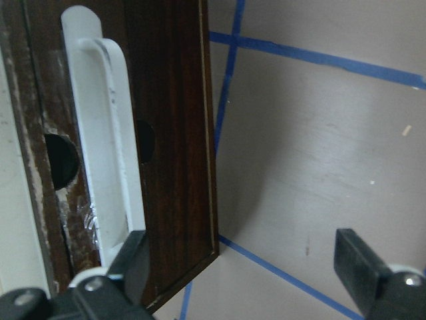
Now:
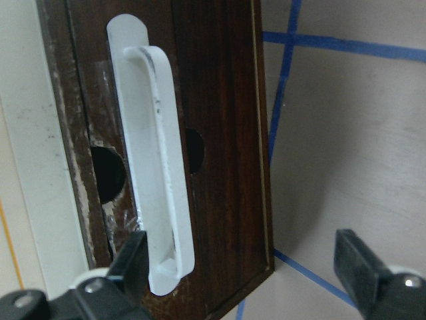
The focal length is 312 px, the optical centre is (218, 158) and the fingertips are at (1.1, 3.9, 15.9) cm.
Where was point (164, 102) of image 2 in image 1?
[118, 93]
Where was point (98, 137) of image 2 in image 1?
[52, 124]
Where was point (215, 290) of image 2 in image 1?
[165, 272]
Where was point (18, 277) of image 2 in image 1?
out of view
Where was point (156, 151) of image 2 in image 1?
[109, 140]
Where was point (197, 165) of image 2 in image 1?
[148, 154]
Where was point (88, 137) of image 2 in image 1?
[42, 124]
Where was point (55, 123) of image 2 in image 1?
[8, 110]
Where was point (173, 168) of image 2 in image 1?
[127, 156]
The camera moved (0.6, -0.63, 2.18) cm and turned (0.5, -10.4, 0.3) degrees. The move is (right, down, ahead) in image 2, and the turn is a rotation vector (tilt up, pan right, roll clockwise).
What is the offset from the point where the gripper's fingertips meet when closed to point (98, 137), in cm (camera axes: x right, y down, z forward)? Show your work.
In image 1: (52, 124)
Lens distortion: small
Corrected for the turn = (52, 124) rotated by (-0.5, 10.4, -0.3) degrees = (119, 130)
Shift in x = 119 − 98 = 21 px
Pixels from centre = 119 − 218 = -99 px
Depth = (focal length × move right − pixels from centre × move ahead) / shift = (312 × 0.6 − (-99) × 2.18) / 21 = (187.2 − (-215.82)) / 21 = 403.02 / 21 = 19.2 cm
Right of the camera = (x − centre x) × depth / focal length = (98 − 218) × 19.2 / 312 = -7.4 cm
Down from the camera = (y − centre y) × depth / focal length = (137 − 158) × 19.2 / 312 = -1.3 cm
Offset = (right, down, depth) − fingertips = (-7.4, -1.3, 19.2) − (1.1, 3.9, 15.9) = (-8.5, -5.2, 3.3) cm
Between the fingers? no
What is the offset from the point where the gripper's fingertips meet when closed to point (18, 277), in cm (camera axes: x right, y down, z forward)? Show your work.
In image 1: out of view, so can't triangulate
Estimated depth ≈ 17.9 cm
Right of the camera = (x − centre x) × depth / focal length = (18 − 218) × 17.9 / 312 = -11.5 cm
Down from the camera = (y − centre y) × depth / focal length = (277 − 158) × 17.9 / 312 = 6.8 cm
Offset = (right, down, depth) − fingertips = (-11.5, 6.8, 17.9) − (1.1, 3.9, 15.9) = (-12.6, 2.9, 2.0) cm
Between the fingers? no
